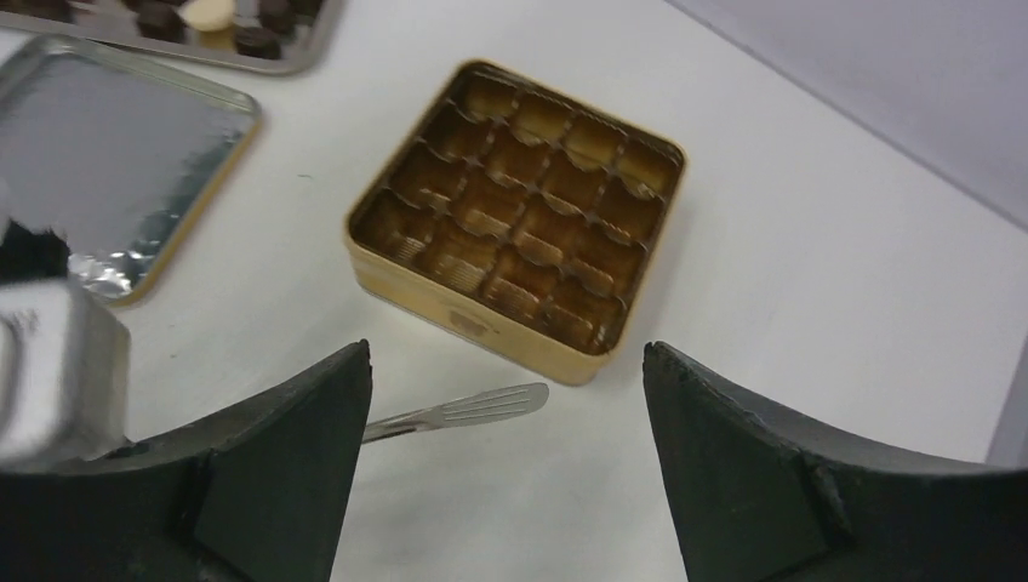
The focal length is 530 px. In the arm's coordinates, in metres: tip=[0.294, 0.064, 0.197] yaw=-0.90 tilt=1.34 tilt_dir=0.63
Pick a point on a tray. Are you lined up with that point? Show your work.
Tray: pixel (508, 215)
Where the gripper would land if lowered vertically: (464, 454)
Offset right in the image ≈ 0.021 m
Offset up in the image ≈ 0.147 m
Image right, in the arm's axes = (cos(yaw), sin(yaw)) = (cos(-0.90), sin(-0.90)) = (0.622, -0.783)
Image up, in the arm's axes = (-sin(yaw), cos(yaw)) = (0.783, 0.622)
Move = offset right × image right + offset up × image up = 0.021 × (0.622, -0.783) + 0.147 × (0.783, 0.622) = (0.128, 0.075) m
Goal = tip + move = (0.294, 0.064) + (0.128, 0.075) = (0.422, 0.139) m
Length of the move = √(0.128² + 0.075²) = 0.148 m
Lined up (within 0.02 m)? 0.148 ≥ 0.02, so no
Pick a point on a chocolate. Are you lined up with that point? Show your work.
Chocolate: pixel (258, 43)
Where the gripper would land if lowered vertically: (464, 454)
Offset right in the image ≈ -0.179 m
Offset up in the image ≈ 0.315 m
Image right, in the arm's axes = (cos(yaw), sin(yaw)) = (cos(-0.90), sin(-0.90)) = (0.622, -0.783)
Image up, in the arm's axes = (-sin(yaw), cos(yaw)) = (0.783, 0.622)
Move = offset right × image right + offset up × image up = -0.179 × (0.622, -0.783) + 0.315 × (0.783, 0.622) = (0.135, 0.336) m
Goal = tip + move = (0.294, 0.064) + (0.135, 0.336) = (0.429, 0.400) m
Length of the move = √(0.135² + 0.336²) = 0.362 m
Lined up (within 0.02 m)? 0.362 ≥ 0.02, so no
